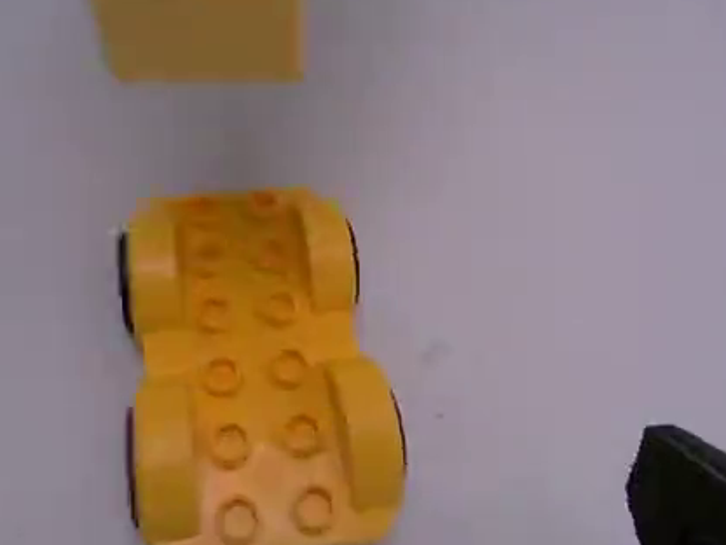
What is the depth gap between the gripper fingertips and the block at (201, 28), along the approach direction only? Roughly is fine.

around 4 cm

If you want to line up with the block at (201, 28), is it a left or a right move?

left

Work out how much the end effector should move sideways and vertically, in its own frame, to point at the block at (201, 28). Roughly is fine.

2 cm left, 5 cm up

